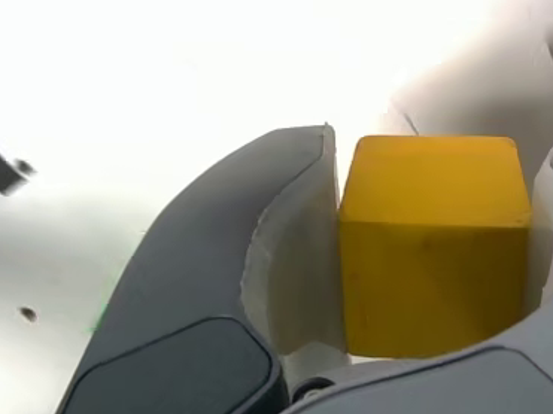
| 3D distance between point [392, 103] and point [140, 356] | 17.9 cm |
| point [14, 169] depth value | 30.2 cm |
| point [392, 103] z-depth | 23.1 cm |
| d(point [151, 46], point [14, 169]) | 10.7 cm |
| camera-to-point [313, 96] distance | 23.9 cm |
| far object point [54, 116] vs point [140, 356] | point [54, 116] |
| point [465, 233] distance to camera | 11.0 cm |
| point [151, 46] distance from lens | 24.6 cm |
